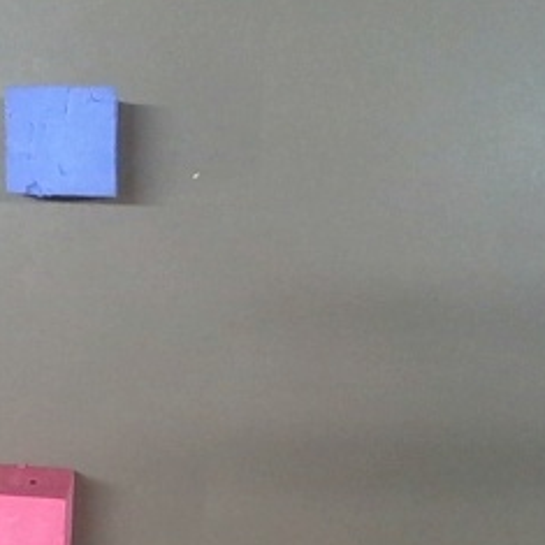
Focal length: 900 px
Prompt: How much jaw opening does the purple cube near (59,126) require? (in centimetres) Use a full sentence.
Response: The true width of the purple cube near (59,126) is 6.1 centimetres.

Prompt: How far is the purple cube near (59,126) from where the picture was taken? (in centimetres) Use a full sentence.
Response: Along the camera's viewing axis, the purple cube near (59,126) is 50.2 centimetres out.

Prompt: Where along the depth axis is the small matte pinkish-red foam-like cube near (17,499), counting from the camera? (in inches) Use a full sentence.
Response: The small matte pinkish-red foam-like cube near (17,499) appears at a camera distance of 21.5 inches.

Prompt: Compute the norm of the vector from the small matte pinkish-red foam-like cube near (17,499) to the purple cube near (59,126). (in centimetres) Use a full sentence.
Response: The purple cube near (59,126) lies at a distance from the small matte pinkish-red foam-like cube near (17,499) of about 22.0 centimetres.

